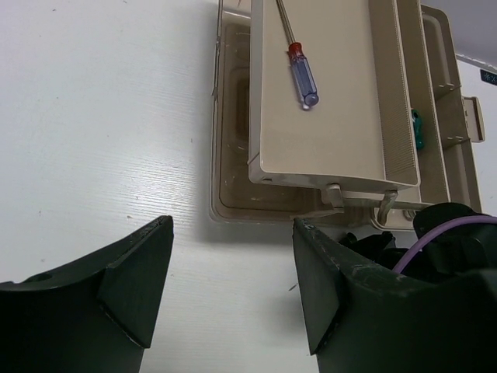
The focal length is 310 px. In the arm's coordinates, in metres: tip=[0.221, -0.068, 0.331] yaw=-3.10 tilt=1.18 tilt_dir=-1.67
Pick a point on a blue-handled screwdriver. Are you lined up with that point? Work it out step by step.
Blue-handled screwdriver: at (303, 75)
Where the gripper would land if lowered straight down: (170, 256)
Error right in the image ~ 0.105 m
Error up in the image ~ 0.178 m
Image right, in the arm's axes = (cos(yaw), sin(yaw)) = (cos(-3.10), sin(-3.10)) = (-0.999, -0.042)
Image up, in the arm's axes = (-sin(yaw), cos(yaw)) = (0.042, -0.999)
Move = error right * image right + error up * image up = 0.105 * (-0.999, -0.042) + 0.178 * (0.042, -0.999) = (-0.097, -0.182) m
New position = tip + move = (0.221, -0.068) + (-0.097, -0.182) = (0.124, -0.250) m
Distance to move = sqrt((-0.097)**2 + (-0.182)**2) = 0.206 m
Lined up (within 0.02 m)? 0.206 >= 0.02, so no
